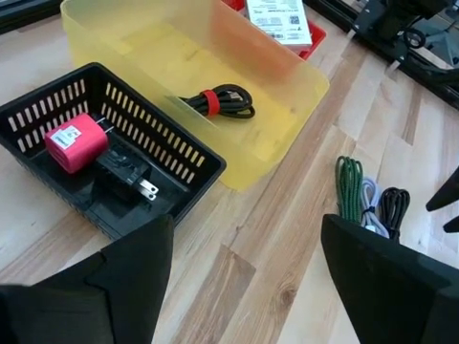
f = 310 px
In this picture, how far from the camera is the pink-red block at x=71, y=144? Reply in plain English.
=> 25.2 centimetres.
If the gripper were to line up with the pink-red block at x=71, y=144, would it shift left or right? Reply in plain English.
=> Confirmed: left.
how about the black basket at x=30, y=120, up or down from the gripper's centerline in the gripper cam? Reply in plain English.
=> Looks like up.
What lateral offset do the fingertips have to make up to be aligned with the black basket at x=30, y=120? Reply in plain English.
=> 16.6 centimetres left or so.
Along the approach direction, how far must the gripper still advance to reach the black basket at x=30, y=120? Reply in plain English.
=> 15.2 centimetres ahead.
